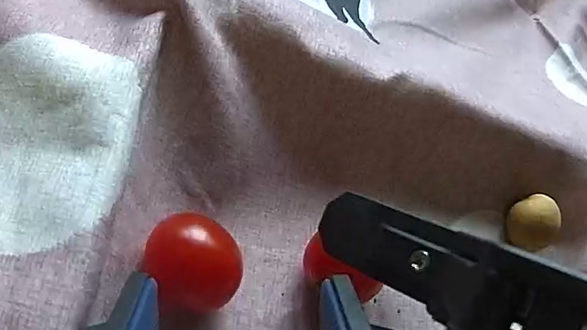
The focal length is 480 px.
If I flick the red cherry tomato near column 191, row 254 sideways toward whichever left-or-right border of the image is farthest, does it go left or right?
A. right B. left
A.
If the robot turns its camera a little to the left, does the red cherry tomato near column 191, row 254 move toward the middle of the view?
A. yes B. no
A.
